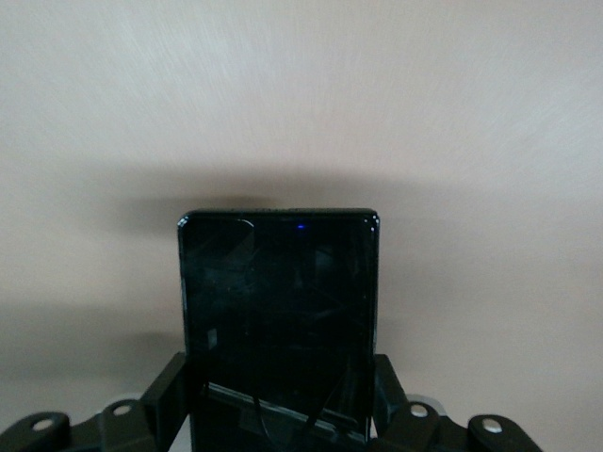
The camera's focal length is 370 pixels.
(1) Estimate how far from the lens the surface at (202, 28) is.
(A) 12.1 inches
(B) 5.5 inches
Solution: B
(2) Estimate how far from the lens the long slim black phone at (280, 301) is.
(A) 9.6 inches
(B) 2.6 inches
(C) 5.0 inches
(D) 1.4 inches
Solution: C
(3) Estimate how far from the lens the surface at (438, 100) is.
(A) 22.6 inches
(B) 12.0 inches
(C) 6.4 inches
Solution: C
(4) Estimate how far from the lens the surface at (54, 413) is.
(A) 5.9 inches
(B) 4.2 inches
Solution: B
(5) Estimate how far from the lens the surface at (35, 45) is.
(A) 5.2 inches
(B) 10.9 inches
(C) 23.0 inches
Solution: A
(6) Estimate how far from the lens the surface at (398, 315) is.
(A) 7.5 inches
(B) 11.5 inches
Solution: A
